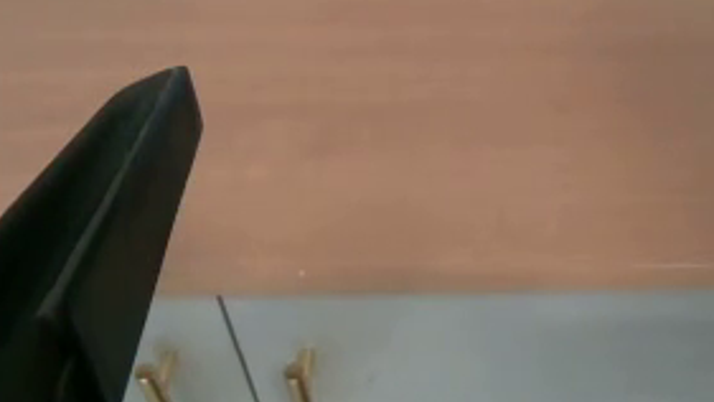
Between the point at (405,202) and the point at (148,59), the one lying at greater depth is the point at (148,59).
The point at (326,342) and the point at (420,156) are 11.4 cm apart.
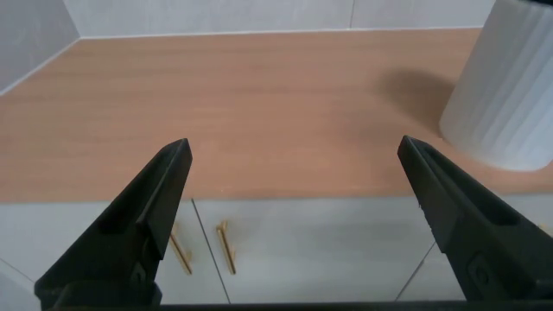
Between the point at (424,69) and the point at (392,244), the one lying at greater depth is the point at (424,69).
The point at (392,244) and the point at (221,210) are 31.6 cm apart.
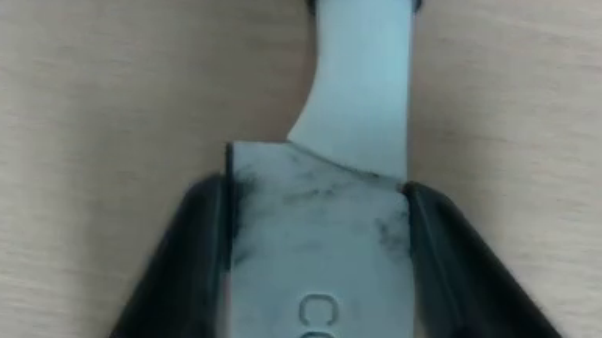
Between the point at (281,315) and the point at (153,220), the one lying at greater depth is the point at (153,220).
The point at (580,158) and the point at (281,315) are 10.7 cm apart.
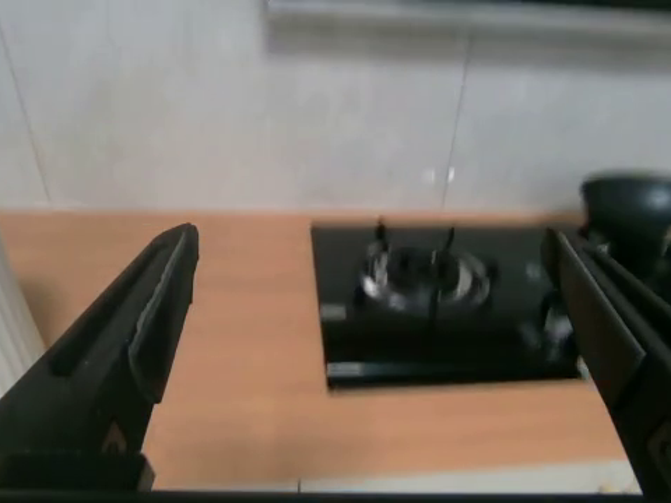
Between the point at (134,227) and the point at (527,211), the one lying at greater depth is the point at (527,211).
The point at (276,299) and the point at (291,120) are 37.1 cm apart.
